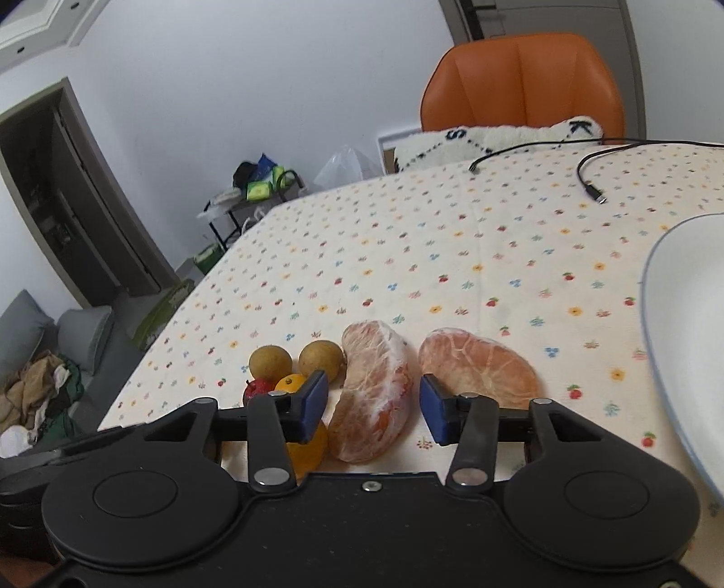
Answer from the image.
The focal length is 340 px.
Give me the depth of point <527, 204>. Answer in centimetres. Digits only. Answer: 27.1
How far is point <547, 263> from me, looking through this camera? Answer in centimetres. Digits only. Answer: 20.6
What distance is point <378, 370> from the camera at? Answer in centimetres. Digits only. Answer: 16.4
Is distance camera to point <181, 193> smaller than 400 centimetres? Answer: Yes.
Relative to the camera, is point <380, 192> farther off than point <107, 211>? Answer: No.
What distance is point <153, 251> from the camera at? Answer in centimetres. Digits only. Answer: 222.4
